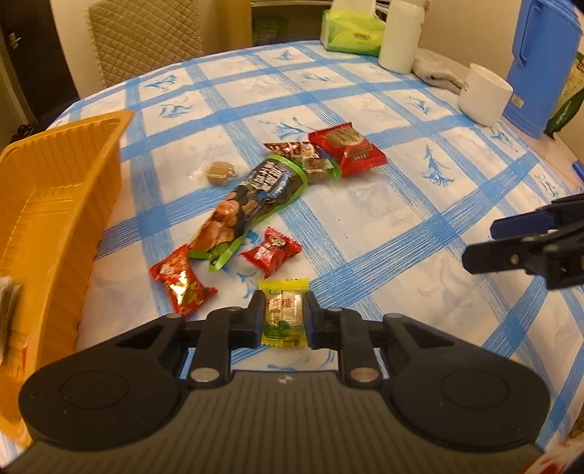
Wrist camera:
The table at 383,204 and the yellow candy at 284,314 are 13.7 cm apart.
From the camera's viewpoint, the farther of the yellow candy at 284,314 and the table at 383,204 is the table.
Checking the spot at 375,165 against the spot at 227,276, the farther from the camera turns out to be the spot at 375,165.
